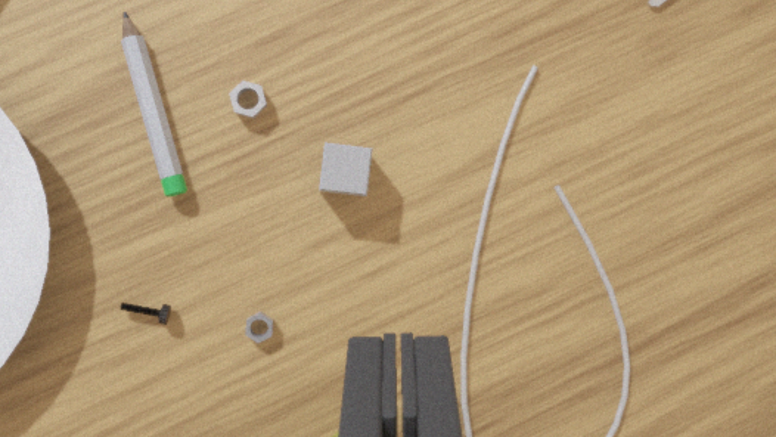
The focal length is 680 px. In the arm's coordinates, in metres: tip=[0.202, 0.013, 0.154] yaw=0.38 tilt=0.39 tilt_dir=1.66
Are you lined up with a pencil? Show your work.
Pencil: pixel (152, 109)
Where the gripper would land: (347, 271)
Error right in the image ≈ -0.093 m
Error up in the image ≈ 0.081 m
Image right, in the arm's axes = (cos(yaw), sin(yaw)) = (cos(0.38), sin(0.38)) = (0.929, 0.371)
Image up, in the arm's axes = (-sin(yaw), cos(yaw)) = (-0.371, 0.929)
Move = error right * image right + error up * image up = -0.093 * (0.929, 0.371) + 0.081 * (-0.371, 0.929) = (-0.116, 0.041) m
Goal = tip + move = (0.202, 0.013) + (-0.116, 0.041) = (0.086, 0.054) m
Length of the move = sqrt((-0.116)^2 + 0.041^2) = 0.123 m
Lined up (within 0.02 m)? 0.123 >= 0.02, so no
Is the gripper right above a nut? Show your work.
Nut: pixel (255, 335)
Where the gripper would land: (347, 271)
Error right in the image ≈ -0.046 m
Error up in the image ≈ -0.031 m
Image right, in the arm's axes = (cos(yaw), sin(yaw)) = (cos(0.38), sin(0.38)) = (0.929, 0.371)
Image up, in the arm's axes = (-sin(yaw), cos(yaw)) = (-0.371, 0.929)
Move = error right * image right + error up * image up = -0.046 * (0.929, 0.371) + (-0.031) * (-0.371, 0.929) = (-0.031, -0.046) m
Goal = tip + move = (0.202, 0.013) + (-0.031, -0.046) = (0.171, -0.033) m
Length of the move = sqrt((-0.031)^2 + (-0.046)^2) = 0.055 m
Lined up (within 0.02 m)? 0.055 >= 0.02, so no
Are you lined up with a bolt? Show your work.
Bolt: pixel (149, 310)
Where the gripper would land: (347, 271)
Error right in the image ≈ -0.097 m
Error up in the image ≈ -0.016 m
Image right, in the arm's axes = (cos(yaw), sin(yaw)) = (cos(0.38), sin(0.38)) = (0.929, 0.371)
Image up, in the arm's axes = (-sin(yaw), cos(yaw)) = (-0.371, 0.929)
Move = error right * image right + error up * image up = -0.097 * (0.929, 0.371) + (-0.016) * (-0.371, 0.929) = (-0.084, -0.051) m
Goal = tip + move = (0.202, 0.013) + (-0.084, -0.051) = (0.118, -0.038) m
Length of the move = sqrt((-0.084)^2 + (-0.051)^2) = 0.098 m
Lined up (within 0.02 m)? 0.098 >= 0.02, so no
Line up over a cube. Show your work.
Cube: pixel (345, 169)
Where the gripper would land: (347, 271)
Error right in the image ≈ -0.001 m
Error up in the image ≈ 0.051 m
Image right, in the arm's axes = (cos(yaw), sin(yaw)) = (cos(0.38), sin(0.38)) = (0.929, 0.371)
Image up, in the arm's axes = (-sin(yaw), cos(yaw)) = (-0.371, 0.929)
Move = error right * image right + error up * image up = -0.001 * (0.929, 0.371) + 0.051 * (-0.371, 0.929) = (-0.020, 0.047) m
Goal = tip + move = (0.202, 0.013) + (-0.020, 0.047) = (0.182, 0.060) m
Length of the move = sqrt((-0.020)^2 + 0.047^2) = 0.051 m
Lined up before moving (within 0.02 m)? 0.051 >= 0.02, so no
